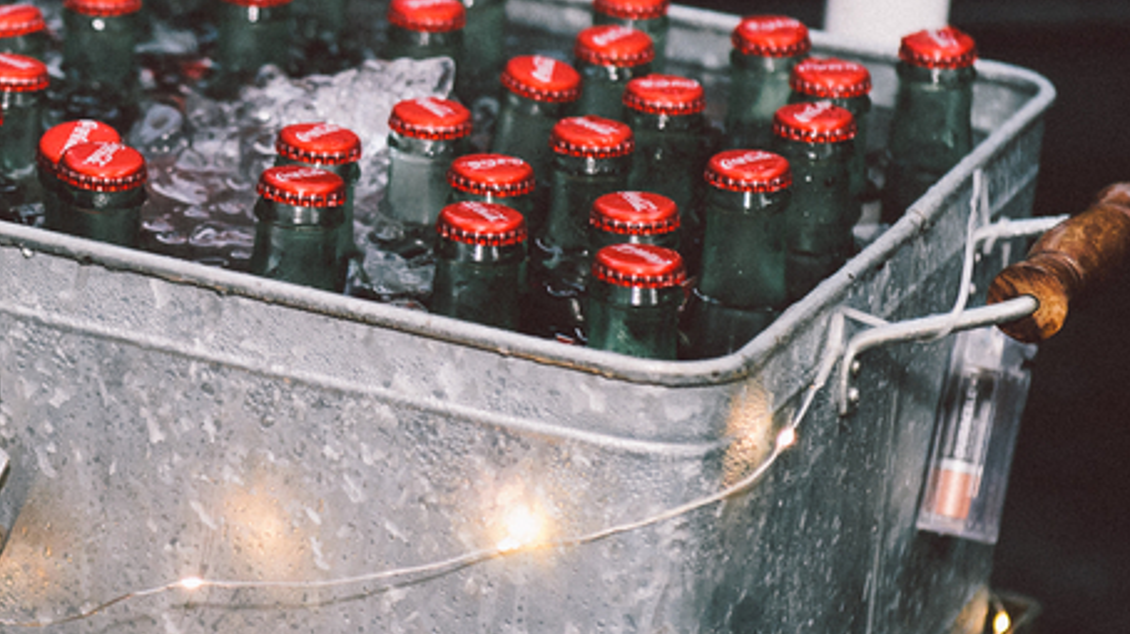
Q: Find the depth of the green glass bottle at (740, 252). (in centimeters) Round it.
A: 123
Q: How far do you reckon the green glass bottle at (740, 252) is from the spot at (446, 476)? (in centimeters) Round it.
A: 17
Q: I need to know which of the spot at (416, 165) and the spot at (496, 426) is farther from the camera.
A: spot at (416, 165)
Q: I need to know if the spot at (284, 478) is closer than 260cm to the camera. True or false?
A: true
Q: Estimate how far from the lens the spot at (446, 476) is. (in centimeters) Round it.
A: 111
